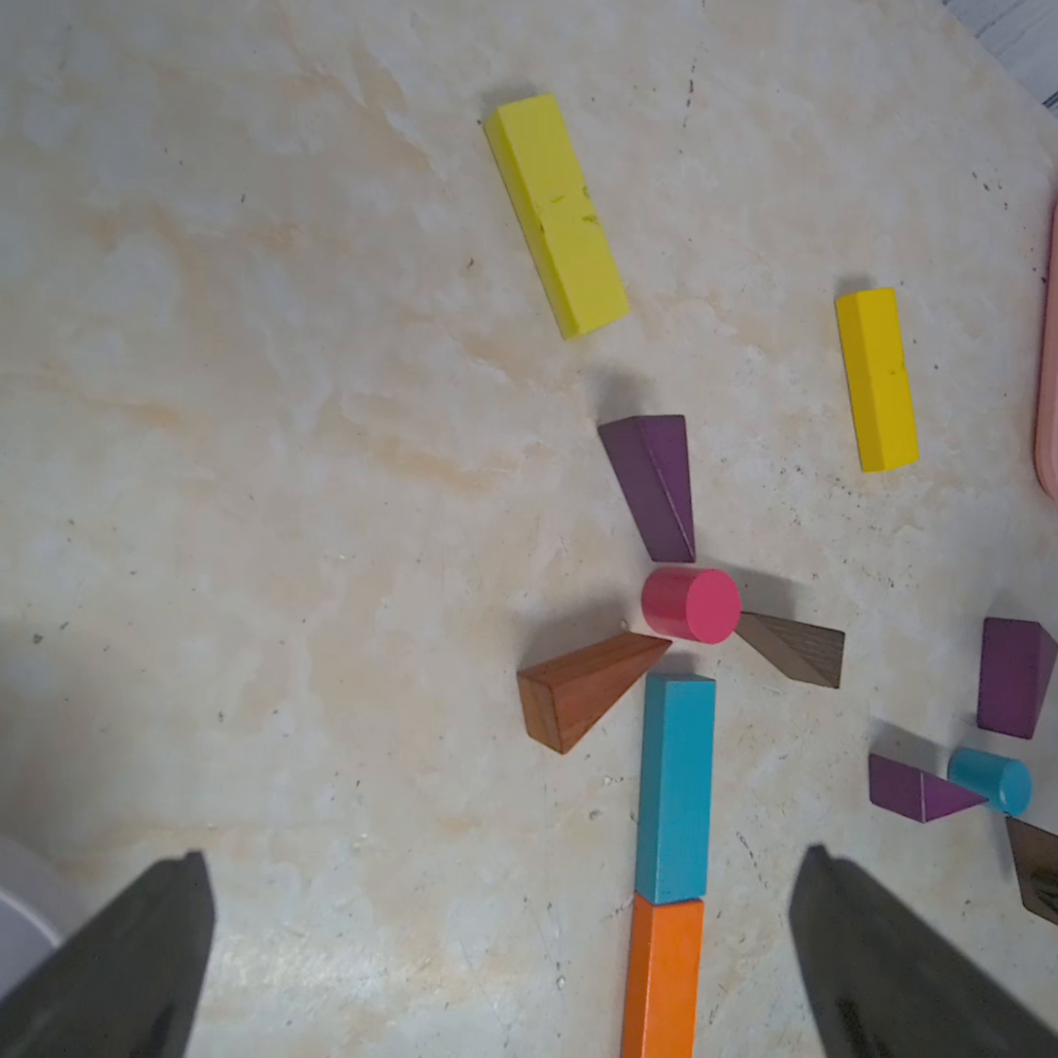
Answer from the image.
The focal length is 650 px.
Q1. If the pink cylinder located at [691, 598] were turned to face away from the yellow bar located at [529, 141], which way would it face in the image, left or right?
A1. Right

Q2. To check whether a tray fits between them, you run a ruler from the yellow bar located at [529, 141] toward the blue cylinder located at [982, 772]. Which way in the picture does it point, left or right?
A2. Right

Q3. Is a leftward sweep from the image centre the one that risks meeting the pink cylinder located at [691, 598]?
A3. No

